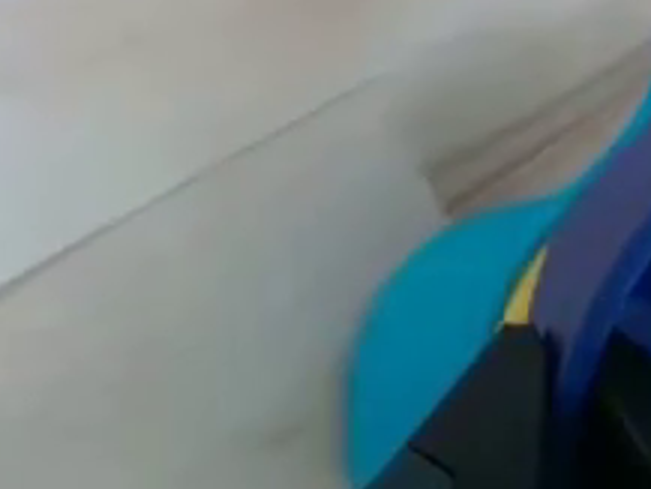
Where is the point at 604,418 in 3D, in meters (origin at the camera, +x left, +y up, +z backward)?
(-0.024, -0.015, -0.083)

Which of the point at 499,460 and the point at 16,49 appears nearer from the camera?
the point at 499,460

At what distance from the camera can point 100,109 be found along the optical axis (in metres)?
0.17

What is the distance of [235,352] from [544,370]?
0.10 meters

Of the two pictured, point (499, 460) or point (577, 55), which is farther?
point (577, 55)

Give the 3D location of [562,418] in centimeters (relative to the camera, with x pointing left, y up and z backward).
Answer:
(-2.2, -1.6, -8.8)

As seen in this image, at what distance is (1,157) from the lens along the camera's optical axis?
16.5 centimetres

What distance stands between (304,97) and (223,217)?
2.9 cm

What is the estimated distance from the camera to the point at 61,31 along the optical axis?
0.560 feet

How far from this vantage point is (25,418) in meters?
0.16

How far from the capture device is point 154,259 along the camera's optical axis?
175 millimetres

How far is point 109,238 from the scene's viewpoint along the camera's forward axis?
171 mm

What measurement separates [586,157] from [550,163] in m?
0.01

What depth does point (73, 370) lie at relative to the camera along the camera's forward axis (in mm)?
167

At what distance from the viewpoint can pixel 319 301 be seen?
0.615ft

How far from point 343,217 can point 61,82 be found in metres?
0.06

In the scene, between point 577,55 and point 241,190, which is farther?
point 577,55

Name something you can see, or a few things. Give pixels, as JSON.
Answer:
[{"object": "teal cup", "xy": [451, 322]}]
